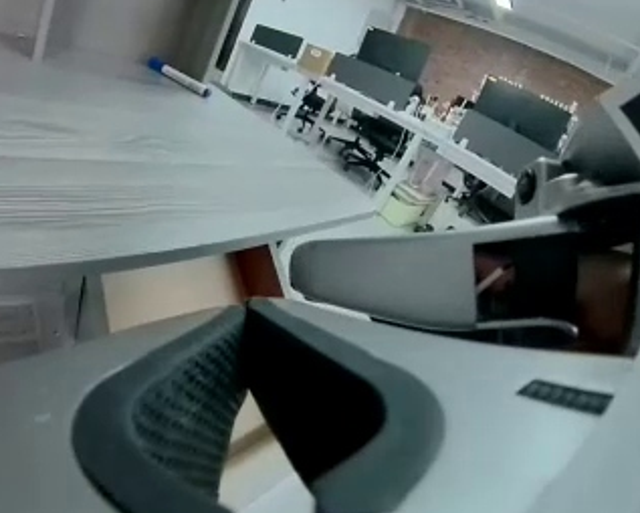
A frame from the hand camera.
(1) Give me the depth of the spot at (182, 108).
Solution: 1 foot.
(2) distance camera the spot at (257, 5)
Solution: 8 feet.
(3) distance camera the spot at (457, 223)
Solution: 11 feet.
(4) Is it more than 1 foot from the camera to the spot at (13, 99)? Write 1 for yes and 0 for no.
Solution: 0
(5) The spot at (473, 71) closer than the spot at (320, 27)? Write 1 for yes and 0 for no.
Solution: 0
